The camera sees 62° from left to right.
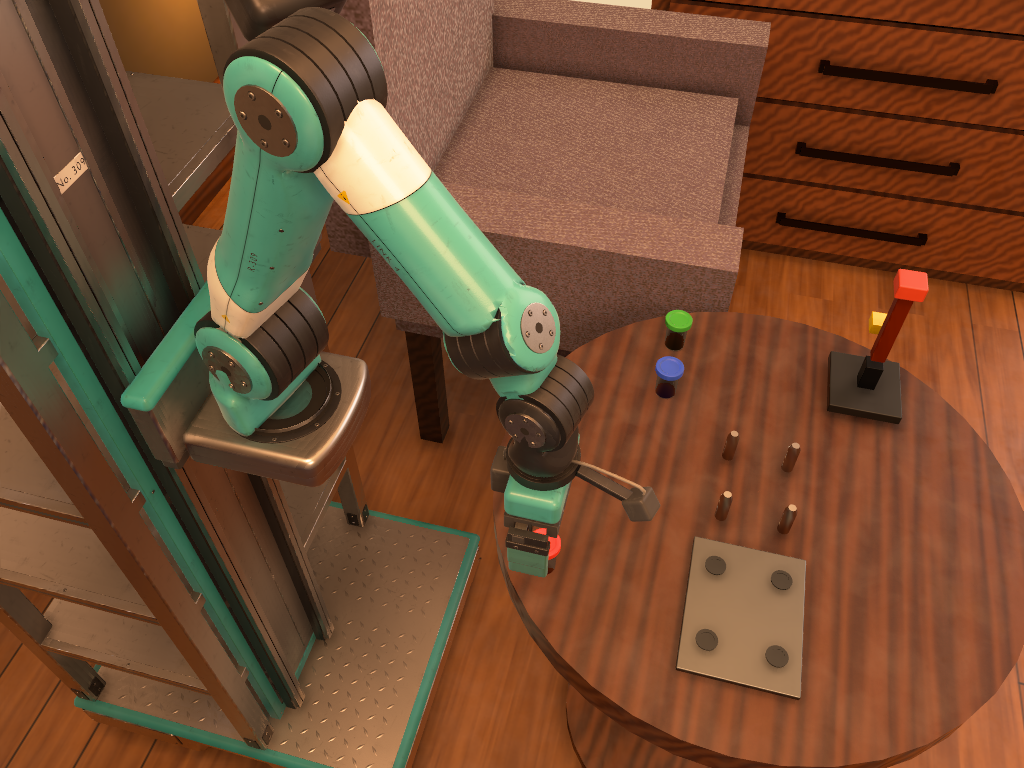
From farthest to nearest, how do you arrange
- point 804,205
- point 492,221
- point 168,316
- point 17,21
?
point 804,205
point 492,221
point 168,316
point 17,21

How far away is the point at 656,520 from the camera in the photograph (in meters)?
1.110

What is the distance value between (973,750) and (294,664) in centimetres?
134.6

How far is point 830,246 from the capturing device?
257.2cm

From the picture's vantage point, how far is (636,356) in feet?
4.275

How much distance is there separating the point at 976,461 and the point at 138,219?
3.640 ft

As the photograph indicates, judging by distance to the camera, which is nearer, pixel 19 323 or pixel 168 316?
pixel 19 323

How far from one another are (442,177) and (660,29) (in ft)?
2.109

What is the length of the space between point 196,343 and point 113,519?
0.822 ft

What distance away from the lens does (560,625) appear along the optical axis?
101.4cm

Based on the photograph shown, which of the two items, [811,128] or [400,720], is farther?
[811,128]

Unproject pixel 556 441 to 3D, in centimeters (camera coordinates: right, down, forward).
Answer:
(3.7, 4.8, 70.7)

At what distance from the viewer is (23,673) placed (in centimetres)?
180.3

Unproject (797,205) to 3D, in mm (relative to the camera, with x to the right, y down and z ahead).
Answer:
(841, -526, 2498)

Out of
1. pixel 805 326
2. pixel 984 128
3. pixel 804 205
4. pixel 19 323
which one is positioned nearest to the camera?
pixel 19 323

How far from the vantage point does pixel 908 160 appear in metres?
2.308

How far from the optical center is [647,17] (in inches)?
78.41

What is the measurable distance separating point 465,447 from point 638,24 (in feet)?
3.620

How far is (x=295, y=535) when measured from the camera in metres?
1.409

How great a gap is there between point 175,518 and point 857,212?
2098mm

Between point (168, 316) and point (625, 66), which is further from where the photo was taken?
point (625, 66)

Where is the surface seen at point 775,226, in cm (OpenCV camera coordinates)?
(79.9, -47.8, 257.0)

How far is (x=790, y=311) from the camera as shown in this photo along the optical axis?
8.236ft
